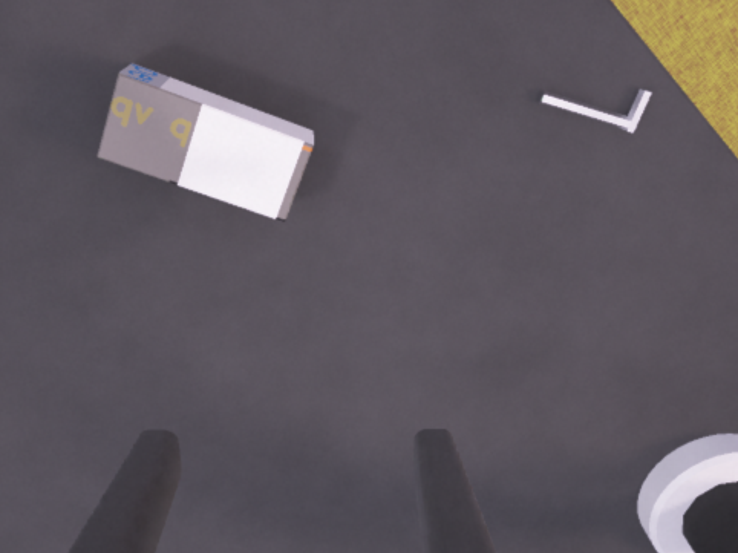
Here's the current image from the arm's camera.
**Question:** Would the gripper have to move left or right to meet the hex key located at <599, 112>? Answer in a sentence.
**Answer:** Pretty sure it's right.

**Question:** Is the box located at <204, 141> positioned less than 0.34 metres from the arm's fingertips?
**Answer:** yes

**Question:** Is the spot at pixel <294, 206> to the gripper's left or to its right? Tell me briefly.
**Answer:** Easy: left.

**Question:** The hex key located at <599, 112> - up or down from the gripper axis in the wrist image? Tell me briefly.
**Answer:** Up, in the camera frame.

